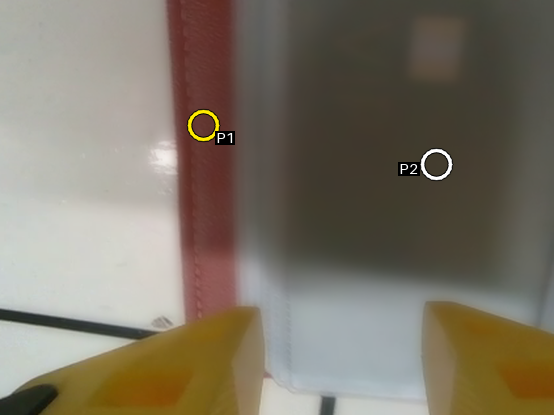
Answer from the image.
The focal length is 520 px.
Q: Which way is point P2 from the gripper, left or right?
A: right
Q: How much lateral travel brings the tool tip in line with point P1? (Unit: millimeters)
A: left 28 mm
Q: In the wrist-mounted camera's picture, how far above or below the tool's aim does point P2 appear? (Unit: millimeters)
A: up 24 mm
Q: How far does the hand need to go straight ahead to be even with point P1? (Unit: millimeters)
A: 28 mm
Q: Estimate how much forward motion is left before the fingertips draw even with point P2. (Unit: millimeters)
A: 20 mm
